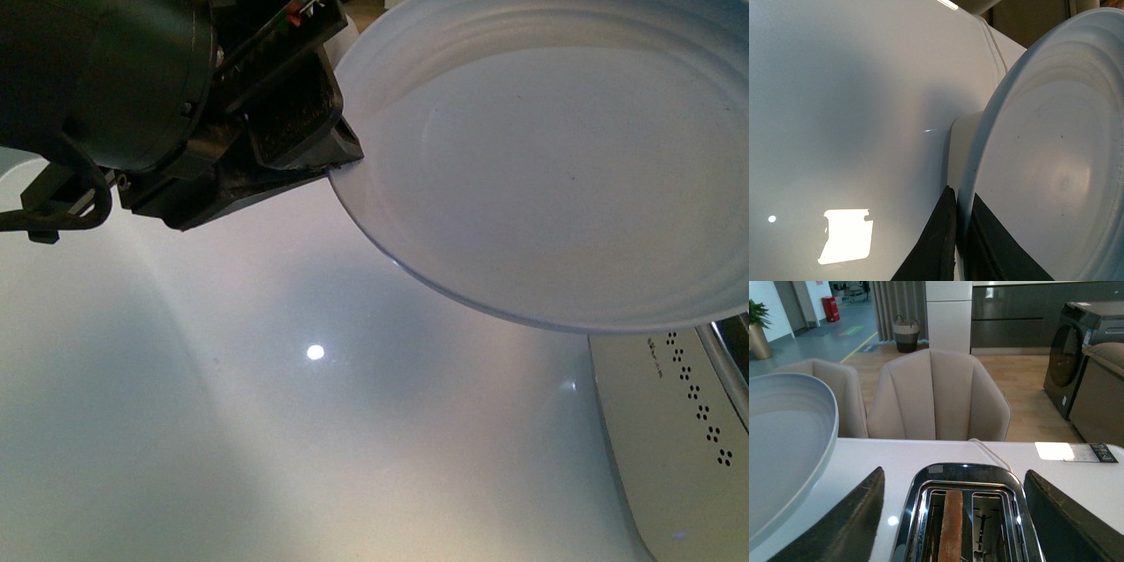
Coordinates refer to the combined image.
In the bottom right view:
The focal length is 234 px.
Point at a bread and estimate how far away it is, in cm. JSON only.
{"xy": [953, 526], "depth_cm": 20.6}
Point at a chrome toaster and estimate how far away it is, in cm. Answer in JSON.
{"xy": [966, 477], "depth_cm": 30.9}
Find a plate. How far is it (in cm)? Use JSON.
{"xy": [784, 450], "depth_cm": 20.9}
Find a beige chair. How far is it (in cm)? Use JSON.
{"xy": [936, 392], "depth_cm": 85.7}
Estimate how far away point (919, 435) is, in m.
0.885
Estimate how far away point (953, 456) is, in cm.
64.0
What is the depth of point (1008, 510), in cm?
26.7
